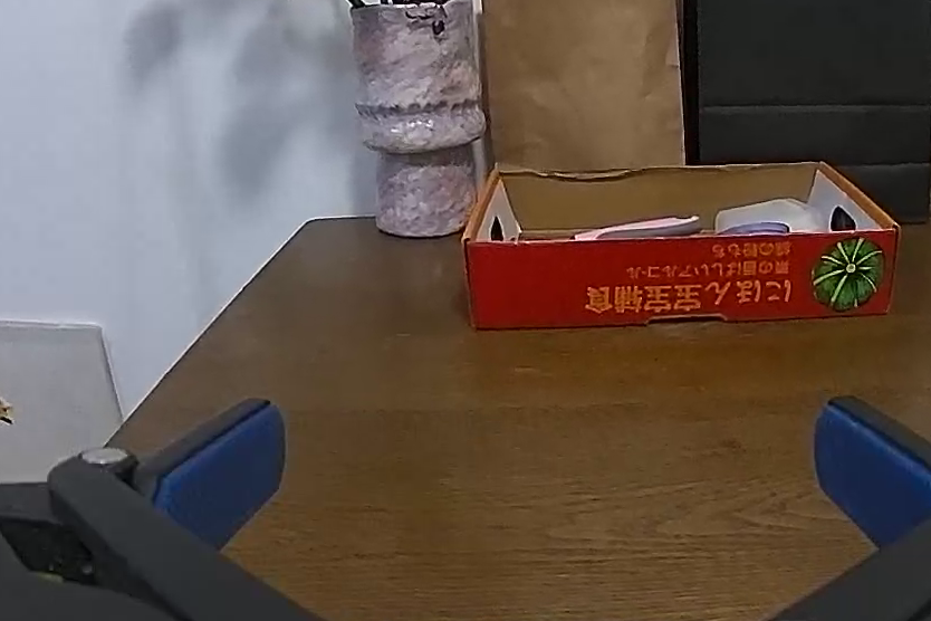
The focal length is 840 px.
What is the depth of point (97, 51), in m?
0.939
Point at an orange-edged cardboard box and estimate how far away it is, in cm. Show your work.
Location: (528, 267)
Edges: (465, 250), (896, 240)
Size in pixels = √((896 - 465)² + (250 - 240)²) = 431 px
Real size ≈ 33.0 cm
Depth = focal length · real size / size in pixels = 840 · 33.0 / 431 = 64.3 cm
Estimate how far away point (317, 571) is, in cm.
36.5
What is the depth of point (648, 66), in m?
0.865
